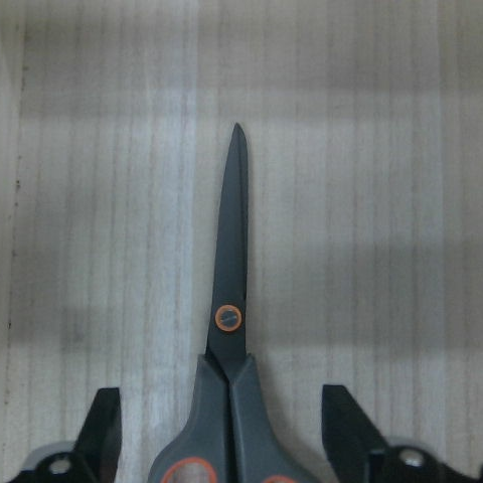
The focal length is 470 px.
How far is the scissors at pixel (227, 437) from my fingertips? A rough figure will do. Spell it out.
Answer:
one inch
